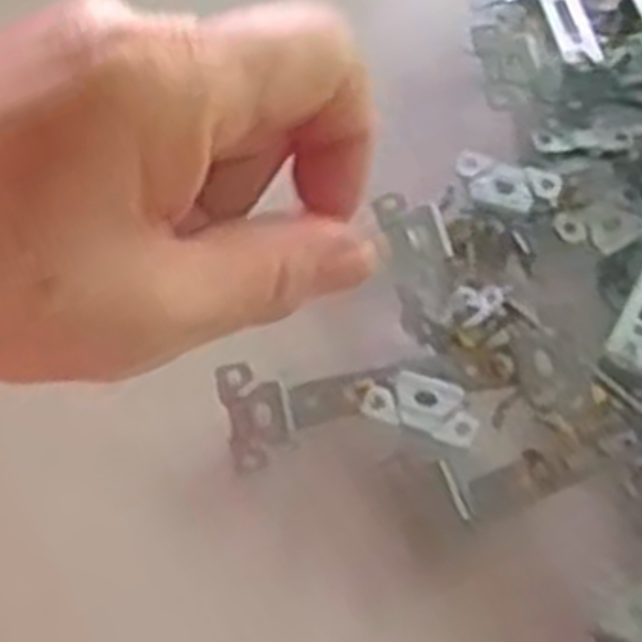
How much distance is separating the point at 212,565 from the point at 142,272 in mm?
146

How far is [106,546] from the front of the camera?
1.282 feet

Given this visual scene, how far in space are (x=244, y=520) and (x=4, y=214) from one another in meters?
0.17

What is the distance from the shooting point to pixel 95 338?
0.901 feet

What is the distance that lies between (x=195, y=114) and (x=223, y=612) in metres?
0.18

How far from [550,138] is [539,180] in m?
0.02

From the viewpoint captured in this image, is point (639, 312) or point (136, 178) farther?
point (639, 312)

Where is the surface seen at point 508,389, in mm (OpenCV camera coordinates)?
(56, 20, 411)

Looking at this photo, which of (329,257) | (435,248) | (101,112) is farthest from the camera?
(435,248)

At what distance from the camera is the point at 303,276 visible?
0.30m

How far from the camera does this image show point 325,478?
399mm

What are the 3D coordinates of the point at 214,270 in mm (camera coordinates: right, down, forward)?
(-23, -11, 280)

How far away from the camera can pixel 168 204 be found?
0.895ft

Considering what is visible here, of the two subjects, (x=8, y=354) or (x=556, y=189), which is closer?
(x=8, y=354)

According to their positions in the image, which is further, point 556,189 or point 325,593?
point 556,189

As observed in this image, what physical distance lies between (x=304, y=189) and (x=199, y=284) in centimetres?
4.4

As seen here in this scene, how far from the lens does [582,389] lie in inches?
15.48

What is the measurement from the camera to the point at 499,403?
0.41 m

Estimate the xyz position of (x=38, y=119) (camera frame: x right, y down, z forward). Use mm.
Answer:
(-54, -39, 253)

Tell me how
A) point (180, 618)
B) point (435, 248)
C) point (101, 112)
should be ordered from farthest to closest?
point (435, 248) > point (180, 618) > point (101, 112)

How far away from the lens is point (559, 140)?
44.8cm

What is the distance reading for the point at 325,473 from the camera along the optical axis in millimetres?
399

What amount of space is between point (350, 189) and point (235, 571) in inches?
5.32
